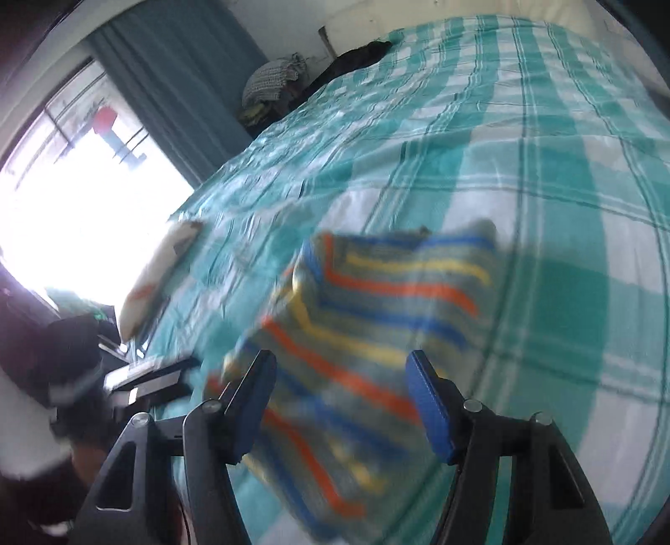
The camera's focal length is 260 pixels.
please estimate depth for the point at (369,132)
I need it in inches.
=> 18.7
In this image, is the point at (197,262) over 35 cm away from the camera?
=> yes
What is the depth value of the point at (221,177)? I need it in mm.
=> 950
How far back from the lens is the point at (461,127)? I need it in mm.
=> 323
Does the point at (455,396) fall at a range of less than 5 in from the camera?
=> yes
